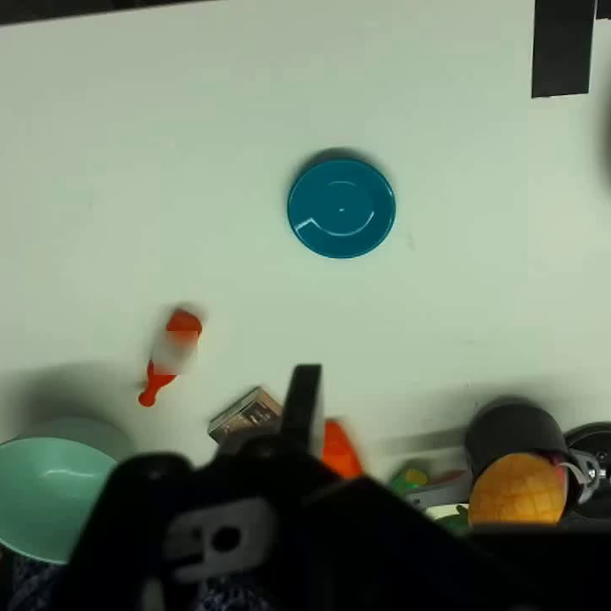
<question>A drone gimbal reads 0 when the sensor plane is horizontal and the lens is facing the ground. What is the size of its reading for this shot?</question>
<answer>28°</answer>
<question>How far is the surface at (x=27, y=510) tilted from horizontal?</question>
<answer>57°</answer>
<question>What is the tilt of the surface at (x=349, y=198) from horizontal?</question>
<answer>1°</answer>
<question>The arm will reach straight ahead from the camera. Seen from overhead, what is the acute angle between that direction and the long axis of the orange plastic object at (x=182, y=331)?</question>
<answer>25°</answer>
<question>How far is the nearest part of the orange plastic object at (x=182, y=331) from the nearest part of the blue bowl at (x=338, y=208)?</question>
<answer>136 mm</answer>
